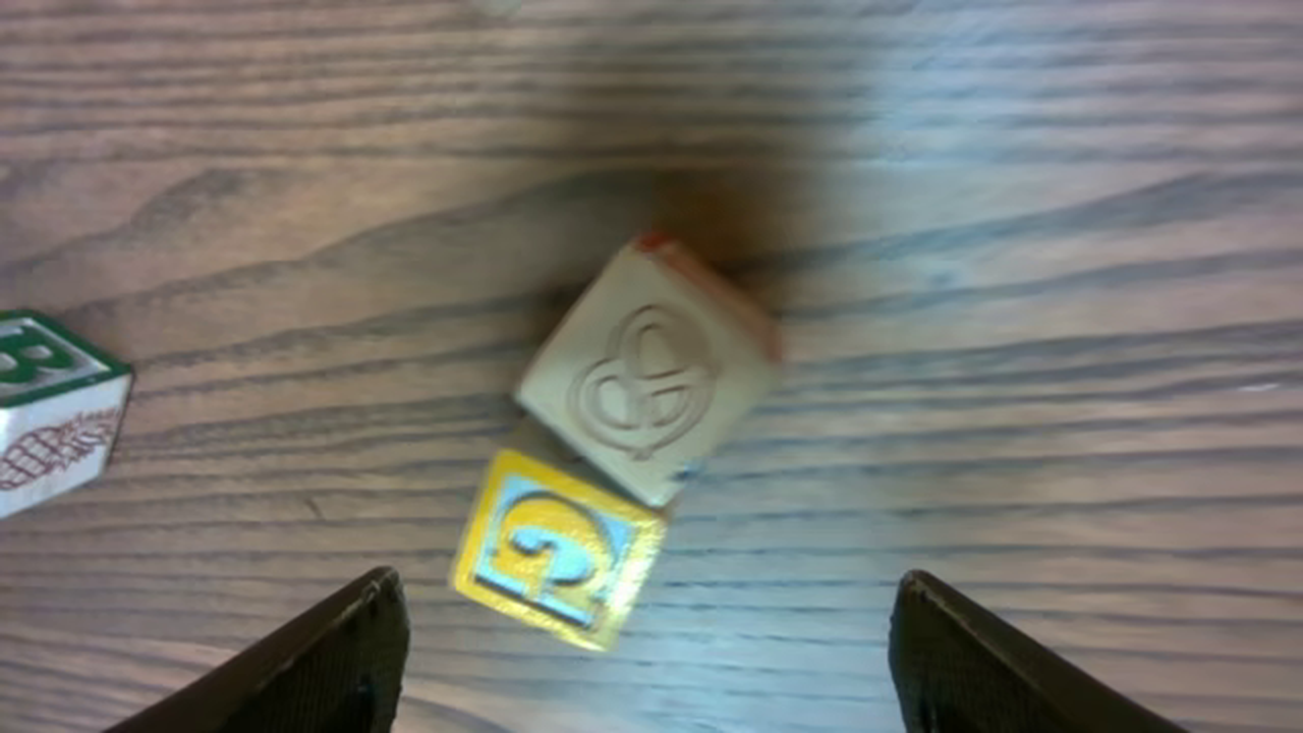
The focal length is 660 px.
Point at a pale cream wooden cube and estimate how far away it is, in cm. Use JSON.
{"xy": [658, 363], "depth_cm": 9.6}
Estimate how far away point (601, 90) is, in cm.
11.7
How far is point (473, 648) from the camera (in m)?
0.153
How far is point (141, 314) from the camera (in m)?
0.145
